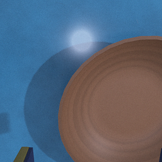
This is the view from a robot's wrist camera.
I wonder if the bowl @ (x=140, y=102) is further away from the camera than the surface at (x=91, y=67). yes
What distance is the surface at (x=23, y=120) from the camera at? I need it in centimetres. 20.8 centimetres
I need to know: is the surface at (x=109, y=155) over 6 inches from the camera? yes
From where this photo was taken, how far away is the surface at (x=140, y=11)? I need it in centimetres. 18.0 centimetres
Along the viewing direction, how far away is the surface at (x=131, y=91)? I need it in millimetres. 200 millimetres
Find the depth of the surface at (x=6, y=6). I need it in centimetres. 17.1 centimetres
